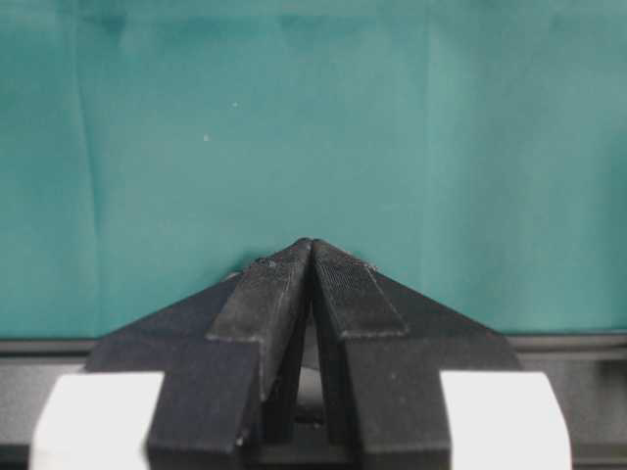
The distance from the camera to the surface at (89,16) is 33.0 centimeters.
Measured from the camera, the surface at (115,18) is 33.1 centimeters away.
The camera sees the surface at (569,32) at a depth of 33.6 centimeters.
The surface at (115,18) and the surface at (569,32) sit about 24.4 centimeters from each other.
As the crow flies, the surface at (43,328) to the surface at (89,16) is 17.8 centimeters.
In this image, the depth of the surface at (572,342) is roughly 37.3 centimeters.
